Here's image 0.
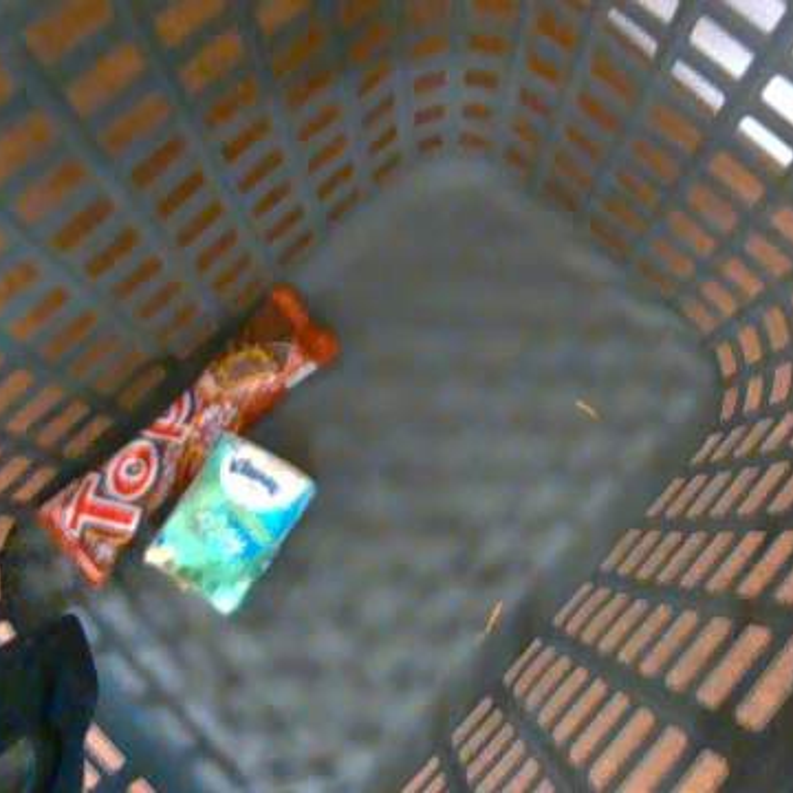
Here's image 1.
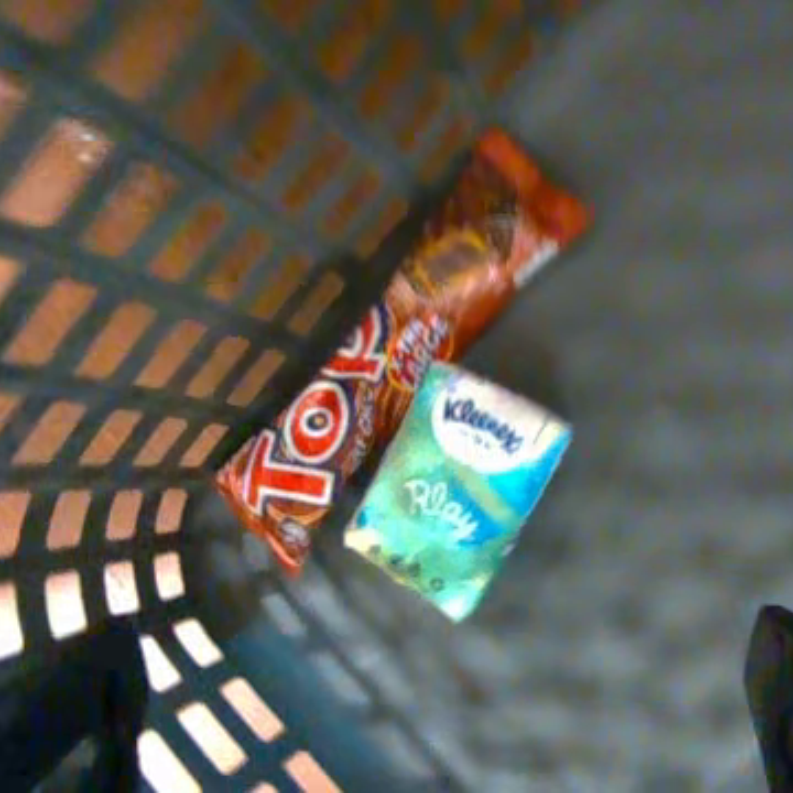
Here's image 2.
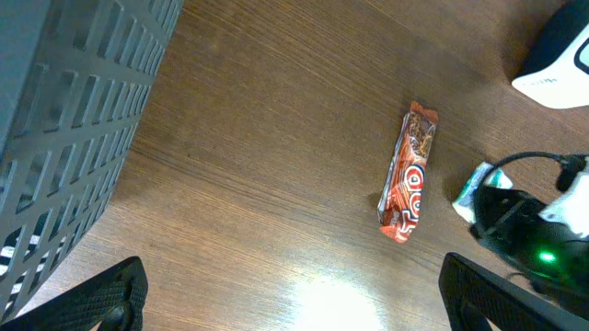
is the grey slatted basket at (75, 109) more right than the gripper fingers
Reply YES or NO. NO
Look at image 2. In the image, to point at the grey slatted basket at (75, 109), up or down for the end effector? Up
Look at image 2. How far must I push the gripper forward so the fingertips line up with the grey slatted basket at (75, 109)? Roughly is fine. 7 cm
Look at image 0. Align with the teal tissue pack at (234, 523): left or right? Left
